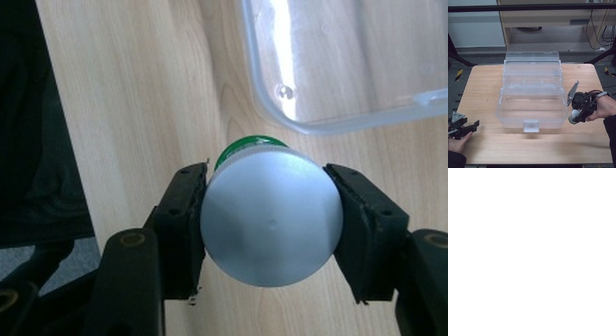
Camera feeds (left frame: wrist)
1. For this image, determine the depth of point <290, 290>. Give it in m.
approx. 0.26 m
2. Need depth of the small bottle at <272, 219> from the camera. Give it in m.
approx. 0.08 m
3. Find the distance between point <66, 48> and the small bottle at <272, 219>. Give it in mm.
approx. 243 mm
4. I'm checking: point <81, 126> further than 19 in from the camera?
no
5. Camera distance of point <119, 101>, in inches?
approx. 10 in
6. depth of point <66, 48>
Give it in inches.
approx. 10 in
